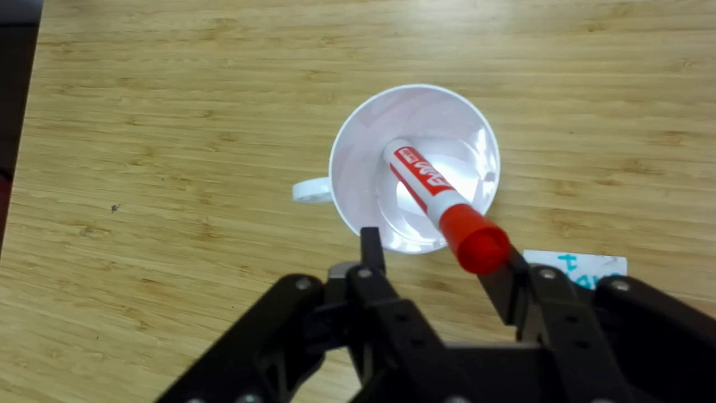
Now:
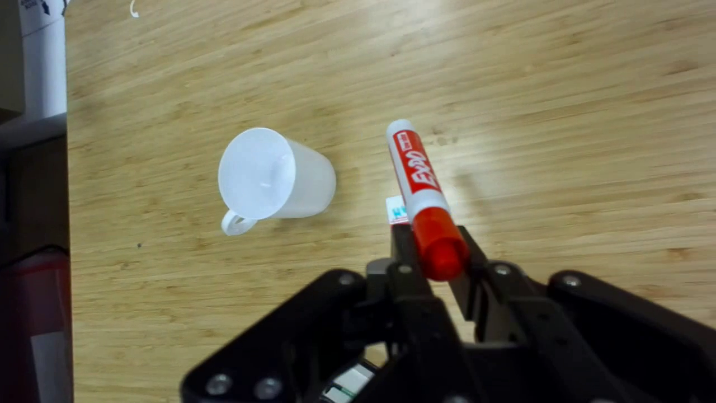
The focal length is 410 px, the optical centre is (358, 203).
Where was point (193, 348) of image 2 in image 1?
[163, 377]
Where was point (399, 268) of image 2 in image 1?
on the gripper
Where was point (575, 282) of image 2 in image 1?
on the gripper
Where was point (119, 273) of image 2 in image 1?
[76, 240]
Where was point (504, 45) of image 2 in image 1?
out of view
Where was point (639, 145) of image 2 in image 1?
out of view
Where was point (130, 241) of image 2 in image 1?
[101, 198]
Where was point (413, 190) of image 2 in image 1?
moved
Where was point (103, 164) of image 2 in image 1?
[85, 77]
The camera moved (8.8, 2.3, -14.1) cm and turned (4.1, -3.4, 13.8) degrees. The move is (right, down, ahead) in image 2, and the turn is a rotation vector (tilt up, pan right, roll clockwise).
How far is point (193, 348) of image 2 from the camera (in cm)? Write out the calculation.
Same point in image 1: (163, 377)
Lens distortion: small
Corrected for the turn = (163, 377) rotated by (-4.1, 3.4, -13.8) degrees = (236, 448)
Shift in y = 448 - 348 = 100 px
Pixels from centre = 448 - 203 = 245 px
Depth = (focal length · move down - pixels from centre · move ahead) / shift = (410 · 2.3 - 245 · (-14.1)) / 100 = (943 - (-3454.5)) / 100 = 4397.5 / 100 = 44.0 cm
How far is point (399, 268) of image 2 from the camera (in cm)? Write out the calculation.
Same point in image 1: it moves with the camera, so can't triangulate
Estimated depth ≈ 12.8 cm
